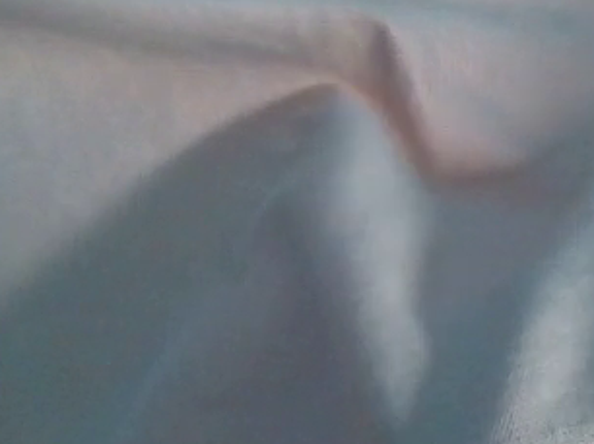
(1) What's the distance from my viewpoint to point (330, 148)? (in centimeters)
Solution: 18.4 centimeters
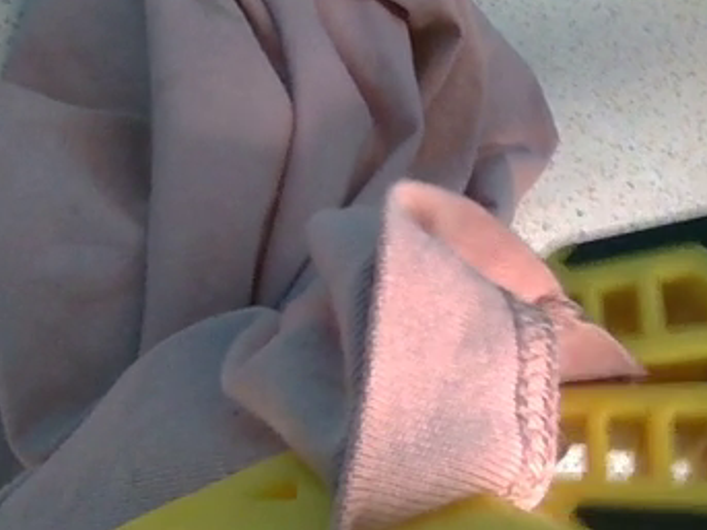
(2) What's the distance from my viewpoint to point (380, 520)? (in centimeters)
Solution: 7.4 centimeters
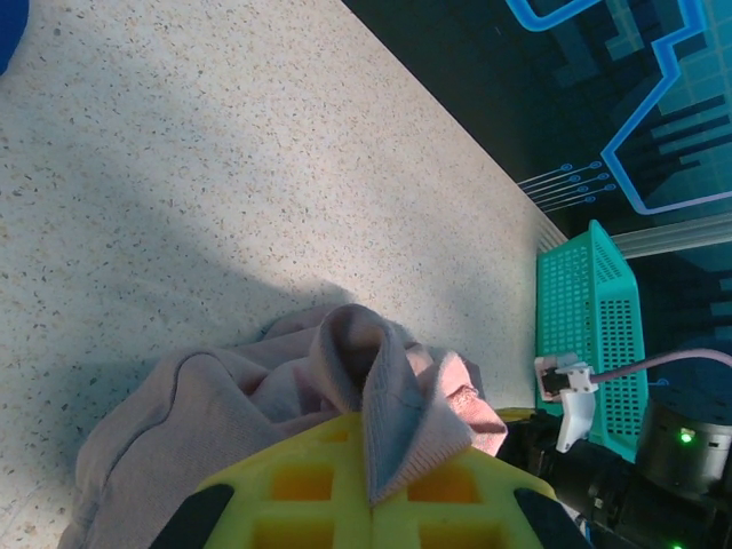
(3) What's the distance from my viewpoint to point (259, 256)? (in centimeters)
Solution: 35.6 centimeters
